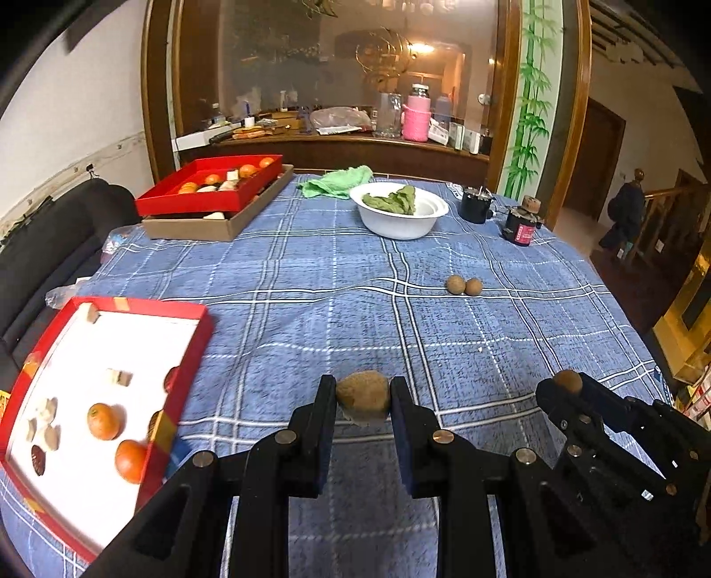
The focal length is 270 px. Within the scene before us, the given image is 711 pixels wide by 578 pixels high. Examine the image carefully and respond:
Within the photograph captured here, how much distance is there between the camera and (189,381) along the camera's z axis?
0.652 ft

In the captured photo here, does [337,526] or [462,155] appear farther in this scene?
[462,155]

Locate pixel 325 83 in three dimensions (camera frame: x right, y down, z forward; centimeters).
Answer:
(-11.5, -84.8, 73.0)

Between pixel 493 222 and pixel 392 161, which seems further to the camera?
pixel 392 161

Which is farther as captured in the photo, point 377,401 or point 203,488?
point 377,401

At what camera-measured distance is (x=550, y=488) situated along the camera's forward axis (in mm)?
48

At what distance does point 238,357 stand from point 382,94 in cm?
83.9

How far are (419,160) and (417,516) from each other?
2.740ft

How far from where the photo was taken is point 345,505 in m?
0.147

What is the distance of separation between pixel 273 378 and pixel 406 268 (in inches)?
7.85

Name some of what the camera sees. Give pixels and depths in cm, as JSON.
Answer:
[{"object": "brown fruit", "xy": [363, 395], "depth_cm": 11.3}]

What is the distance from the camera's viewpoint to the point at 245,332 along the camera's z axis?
0.252m

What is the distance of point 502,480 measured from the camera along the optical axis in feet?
0.198

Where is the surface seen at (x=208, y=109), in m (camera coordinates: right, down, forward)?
(-0.678, -0.938, 0.841)

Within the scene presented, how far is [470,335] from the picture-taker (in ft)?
0.860

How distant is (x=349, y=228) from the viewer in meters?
0.411

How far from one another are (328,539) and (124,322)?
1.010 ft

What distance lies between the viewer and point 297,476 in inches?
2.57
